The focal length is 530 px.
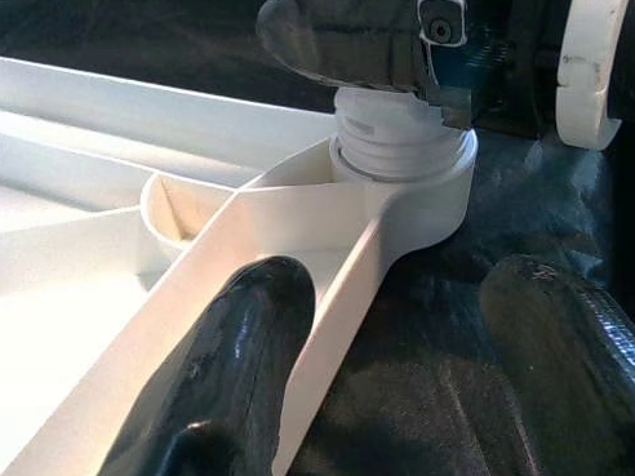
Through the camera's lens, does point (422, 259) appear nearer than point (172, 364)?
No

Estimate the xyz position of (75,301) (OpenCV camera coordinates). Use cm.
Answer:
(-8.9, 2.3, 20.0)

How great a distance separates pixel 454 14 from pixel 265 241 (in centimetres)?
10.6

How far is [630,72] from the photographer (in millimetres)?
103

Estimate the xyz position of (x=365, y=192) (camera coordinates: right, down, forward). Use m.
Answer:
(0.017, -0.015, 0.180)

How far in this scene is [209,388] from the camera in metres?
0.063

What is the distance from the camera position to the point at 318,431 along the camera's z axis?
0.498 feet

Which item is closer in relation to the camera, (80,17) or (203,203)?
(203,203)

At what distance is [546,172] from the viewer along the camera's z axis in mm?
217

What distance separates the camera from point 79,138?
0.890ft

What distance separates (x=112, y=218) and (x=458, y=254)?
127 mm

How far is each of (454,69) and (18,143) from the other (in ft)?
0.683

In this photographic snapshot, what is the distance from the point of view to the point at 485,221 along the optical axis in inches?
7.90

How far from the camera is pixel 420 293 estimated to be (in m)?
0.180

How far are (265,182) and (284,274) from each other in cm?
9.7

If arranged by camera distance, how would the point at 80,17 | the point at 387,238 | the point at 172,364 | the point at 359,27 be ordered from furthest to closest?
the point at 80,17, the point at 387,238, the point at 359,27, the point at 172,364

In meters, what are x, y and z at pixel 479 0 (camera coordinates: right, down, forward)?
(0.034, -0.050, 0.107)

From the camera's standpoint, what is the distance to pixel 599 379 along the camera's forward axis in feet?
0.205

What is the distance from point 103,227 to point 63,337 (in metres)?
0.041

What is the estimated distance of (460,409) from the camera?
149 mm

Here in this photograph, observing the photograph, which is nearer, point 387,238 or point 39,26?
point 387,238

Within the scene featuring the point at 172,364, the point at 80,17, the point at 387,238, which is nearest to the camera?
the point at 172,364

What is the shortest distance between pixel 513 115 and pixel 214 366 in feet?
0.324
